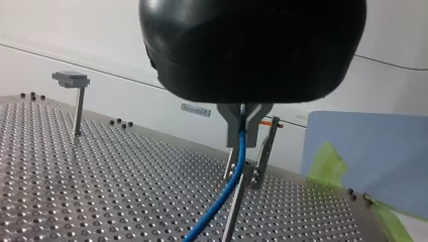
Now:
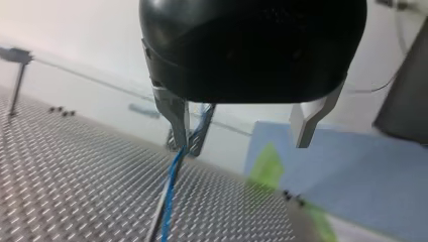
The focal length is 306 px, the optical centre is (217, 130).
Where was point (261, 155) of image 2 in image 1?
[320, 153]
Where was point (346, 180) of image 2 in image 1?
[417, 171]
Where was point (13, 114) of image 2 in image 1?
[78, 134]
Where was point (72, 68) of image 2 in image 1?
[125, 75]
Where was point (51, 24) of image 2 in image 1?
[103, 35]
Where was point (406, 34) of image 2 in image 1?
out of view
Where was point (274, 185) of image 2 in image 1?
[336, 184]
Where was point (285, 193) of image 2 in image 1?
[349, 192]
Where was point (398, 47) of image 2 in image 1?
out of view
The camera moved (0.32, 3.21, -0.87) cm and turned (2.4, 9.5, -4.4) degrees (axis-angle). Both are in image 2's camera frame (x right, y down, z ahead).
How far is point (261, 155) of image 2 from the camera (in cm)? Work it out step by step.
In image 1: (320, 153)
Lens distortion: small
Corrected for the turn = (320, 153) rotated by (-2.4, -9.5, 4.4) degrees = (264, 170)
Shift in y = 170 - 155 = 15 px
Pixels from centre = 170 - 130 = 40 px
Depth = (focal length * move down - pixels from centre * move ahead) / shift = (306 * 3.21 - 40 * (-0.87)) / 15 = (982.26 - (-34.8)) / 15 = 1017.06 / 15 = 67.8 cm
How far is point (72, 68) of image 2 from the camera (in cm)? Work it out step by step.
In image 1: (125, 75)
Lens distortion: small
Corrected for the turn = (125, 75) rotated by (-2.4, -9.5, 4.4) degrees = (72, 76)
Shift in y = 76 - 68 = 8 px, too small to triangulate
Estimated depth ≈ 118.5 cm
